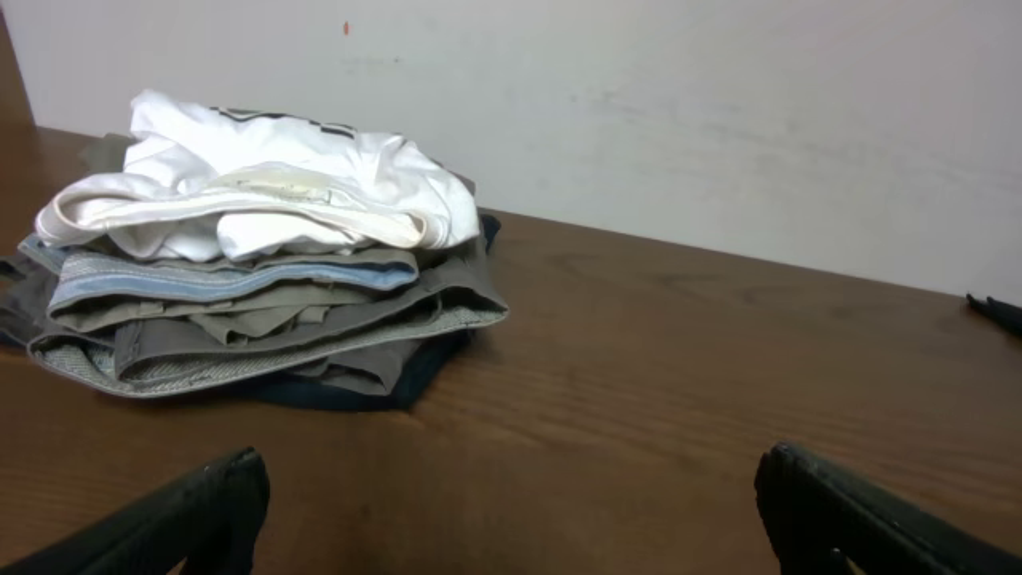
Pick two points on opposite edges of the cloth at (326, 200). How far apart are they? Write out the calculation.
Physical span ≈ 21.7 cm
Edges: (123, 171), (476, 223)
Span in pixels = √((476 − 123)² + (223 − 171)²) = 357 px
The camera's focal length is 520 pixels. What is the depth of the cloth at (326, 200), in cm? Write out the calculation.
Depth = focal length × physical span / span in pixels = 520 × 21.7 / 357 = 31.6 cm
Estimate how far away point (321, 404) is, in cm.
30.7
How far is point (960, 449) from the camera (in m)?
0.40
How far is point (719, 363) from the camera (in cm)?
43.5
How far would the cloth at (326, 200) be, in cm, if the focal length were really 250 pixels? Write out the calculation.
Depth = focal length × physical span / span in pixels = 250 × 21.7 / 357 = 15.2 cm
